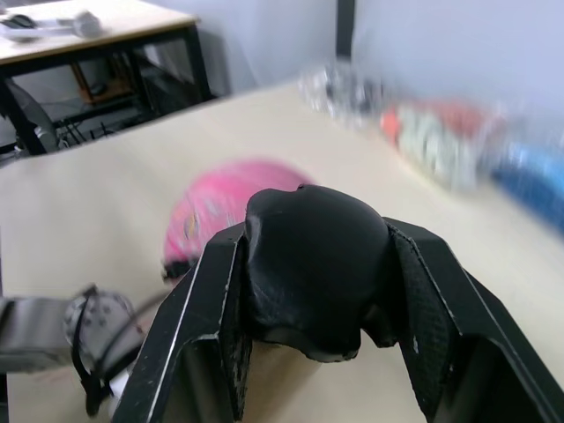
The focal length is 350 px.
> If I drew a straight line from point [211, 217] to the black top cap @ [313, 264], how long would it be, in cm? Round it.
24 cm.
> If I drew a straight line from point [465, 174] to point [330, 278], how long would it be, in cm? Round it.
53 cm.
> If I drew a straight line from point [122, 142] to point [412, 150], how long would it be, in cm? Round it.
60 cm.
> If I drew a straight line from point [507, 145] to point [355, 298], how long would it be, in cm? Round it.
57 cm.
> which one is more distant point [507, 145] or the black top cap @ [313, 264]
Point [507, 145].
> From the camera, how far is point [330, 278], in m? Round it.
0.07 m.
